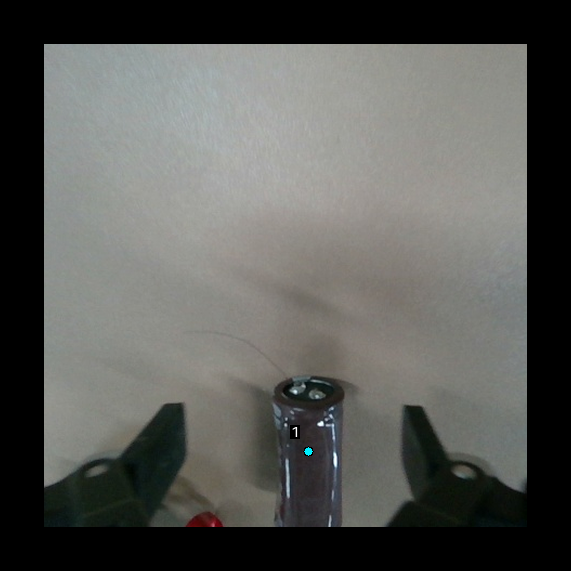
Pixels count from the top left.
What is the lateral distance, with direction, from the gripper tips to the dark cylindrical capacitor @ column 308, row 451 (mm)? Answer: Just about 6 mm to the right.
